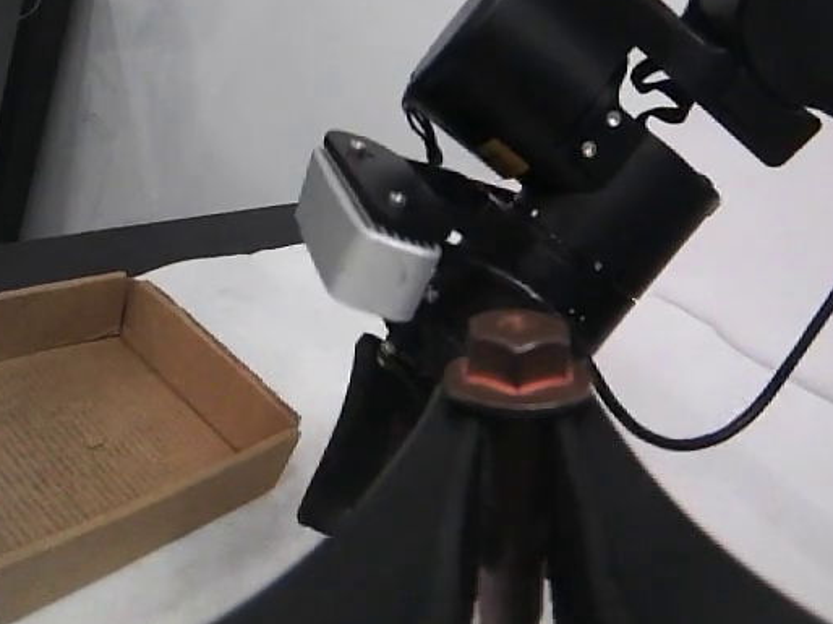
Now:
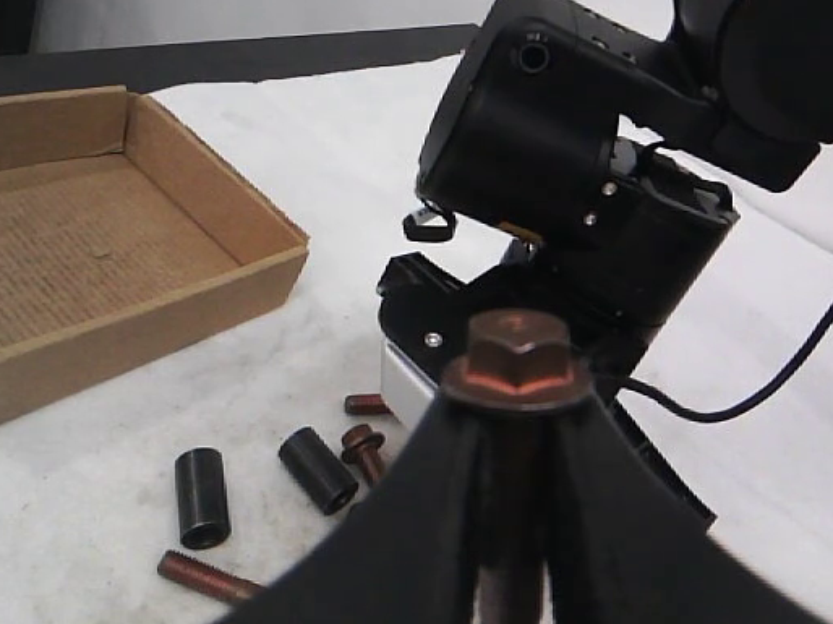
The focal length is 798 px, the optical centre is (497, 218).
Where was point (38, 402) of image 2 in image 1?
[28, 608]
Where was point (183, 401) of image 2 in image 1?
[173, 600]
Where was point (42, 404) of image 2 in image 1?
[32, 610]
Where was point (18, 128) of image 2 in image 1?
[19, 320]
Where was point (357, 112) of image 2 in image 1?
hidden
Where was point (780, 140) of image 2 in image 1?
moved
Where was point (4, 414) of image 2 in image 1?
out of view
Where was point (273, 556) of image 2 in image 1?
out of view
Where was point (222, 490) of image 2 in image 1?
out of view
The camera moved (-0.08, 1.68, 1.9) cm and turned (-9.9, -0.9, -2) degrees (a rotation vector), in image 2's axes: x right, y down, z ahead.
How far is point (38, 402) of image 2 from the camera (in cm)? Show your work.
Same point in image 1: (28, 608)
Lens distortion: small
Corrected for the turn = (28, 608) rotated by (9.9, 0.9, 2) degrees = (63, 432)
Disparity in y = 432 - 402 = 30 px
Pixels from centre = 432 - 218 = 214 px
Depth = (focal length * move down - pixels from centre * move ahead) / disparity = (798 * 1.68 - 214 * 1.9) / 30 = (1340.64 - 406.6) / 30 = 934.04 / 30 = 31.1 cm
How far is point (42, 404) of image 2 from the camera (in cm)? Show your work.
Same point in image 1: (32, 610)
Lens distortion: small
Corrected for the turn = (32, 610) rotated by (9.9, 0.9, 2) degrees = (67, 434)
Disparity in y = 434 - 404 = 30 px
Pixels from centre = 434 - 218 = 216 px
Depth = (focal length * move down - pixels from centre * move ahead) / disparity = (798 * 1.68 - 216 * 1.9) / 30 = (1340.64 - 410.4) / 30 = 930.24 / 30 = 31.0 cm
